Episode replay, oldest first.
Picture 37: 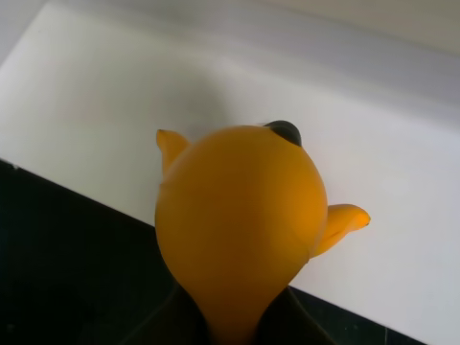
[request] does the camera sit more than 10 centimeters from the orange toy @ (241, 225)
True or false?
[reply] False.
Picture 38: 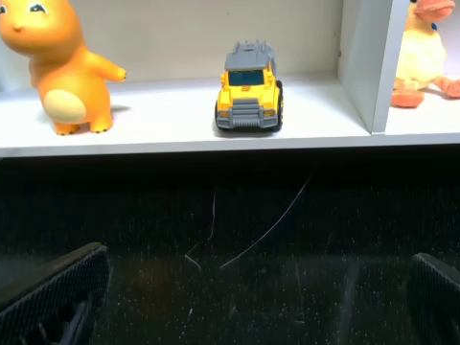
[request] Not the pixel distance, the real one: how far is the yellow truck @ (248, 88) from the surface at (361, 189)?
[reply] ~18.8 centimeters.
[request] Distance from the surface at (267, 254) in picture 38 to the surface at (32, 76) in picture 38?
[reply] ~28.9 centimeters.
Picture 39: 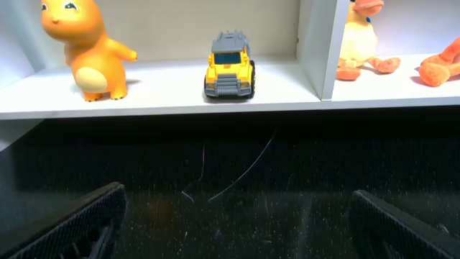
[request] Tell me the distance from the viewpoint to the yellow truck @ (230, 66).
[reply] ~27.3 centimeters.
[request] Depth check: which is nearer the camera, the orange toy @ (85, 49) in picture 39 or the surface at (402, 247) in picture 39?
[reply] The surface at (402, 247) in picture 39.
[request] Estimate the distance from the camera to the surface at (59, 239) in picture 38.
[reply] ~34.1 centimeters.
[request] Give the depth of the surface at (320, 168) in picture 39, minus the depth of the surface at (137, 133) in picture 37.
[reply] 10.2 centimeters.
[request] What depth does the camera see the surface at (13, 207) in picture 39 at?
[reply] ~30.2 centimeters.
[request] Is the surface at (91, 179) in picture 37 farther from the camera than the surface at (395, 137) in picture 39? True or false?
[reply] False.
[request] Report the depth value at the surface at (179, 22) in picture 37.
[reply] ~24.7 centimeters.
